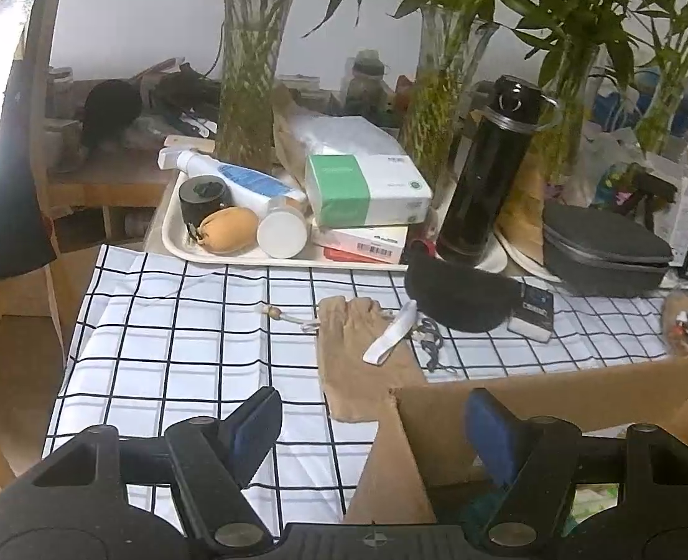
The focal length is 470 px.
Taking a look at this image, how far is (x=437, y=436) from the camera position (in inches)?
8.15

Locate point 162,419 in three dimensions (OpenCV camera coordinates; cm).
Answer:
(-14.5, 10.9, 33.3)

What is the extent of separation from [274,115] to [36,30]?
0.384 meters

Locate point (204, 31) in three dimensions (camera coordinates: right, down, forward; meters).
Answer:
(-0.339, -0.590, 0.950)

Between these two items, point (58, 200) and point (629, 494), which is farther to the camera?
point (58, 200)

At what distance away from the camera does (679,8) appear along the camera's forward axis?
1.904 feet

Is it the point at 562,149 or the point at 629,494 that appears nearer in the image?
the point at 629,494

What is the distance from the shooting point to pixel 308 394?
38.1cm

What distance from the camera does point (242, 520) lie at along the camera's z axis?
0.064 metres

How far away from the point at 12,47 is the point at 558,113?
630 millimetres

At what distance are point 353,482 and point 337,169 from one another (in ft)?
1.138

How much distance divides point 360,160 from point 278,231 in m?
0.142

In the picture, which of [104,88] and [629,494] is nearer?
[629,494]

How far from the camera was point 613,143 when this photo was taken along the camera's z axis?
72.2 cm

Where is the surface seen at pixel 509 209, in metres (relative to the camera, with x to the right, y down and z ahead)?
(0.228, -0.098, 0.603)

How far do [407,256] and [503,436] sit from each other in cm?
44.8

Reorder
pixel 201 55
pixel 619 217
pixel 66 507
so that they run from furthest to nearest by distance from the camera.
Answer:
pixel 201 55 → pixel 619 217 → pixel 66 507

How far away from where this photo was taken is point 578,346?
19.14 inches

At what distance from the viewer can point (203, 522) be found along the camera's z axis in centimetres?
6.2

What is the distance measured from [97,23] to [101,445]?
1173 mm

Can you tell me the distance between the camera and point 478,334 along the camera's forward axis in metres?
0.479

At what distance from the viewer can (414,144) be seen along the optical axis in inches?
24.61

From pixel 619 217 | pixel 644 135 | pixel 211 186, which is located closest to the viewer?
pixel 211 186
